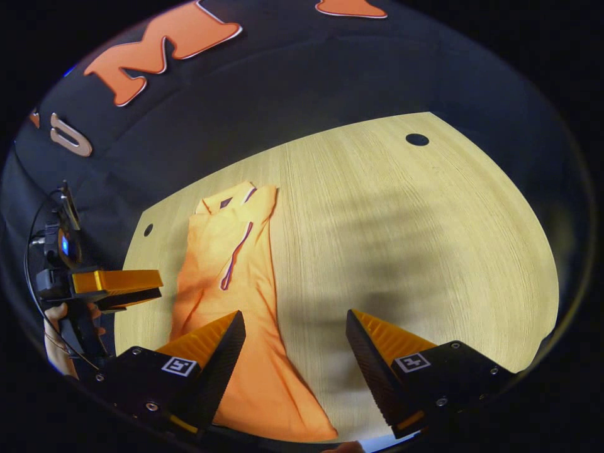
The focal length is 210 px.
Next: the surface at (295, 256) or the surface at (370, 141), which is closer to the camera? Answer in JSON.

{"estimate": "surface at (295, 256)"}

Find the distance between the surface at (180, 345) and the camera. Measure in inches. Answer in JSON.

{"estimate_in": 3.2}

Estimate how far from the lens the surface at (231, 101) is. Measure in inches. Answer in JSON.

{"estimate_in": 14.2}

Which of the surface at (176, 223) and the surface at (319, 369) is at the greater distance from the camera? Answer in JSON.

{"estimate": "surface at (176, 223)"}

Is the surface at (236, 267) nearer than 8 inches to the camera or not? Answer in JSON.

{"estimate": false}

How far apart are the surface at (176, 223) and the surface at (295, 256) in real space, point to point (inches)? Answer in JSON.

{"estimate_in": 16.0}

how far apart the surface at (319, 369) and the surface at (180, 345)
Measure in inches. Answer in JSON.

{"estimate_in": 7.3}

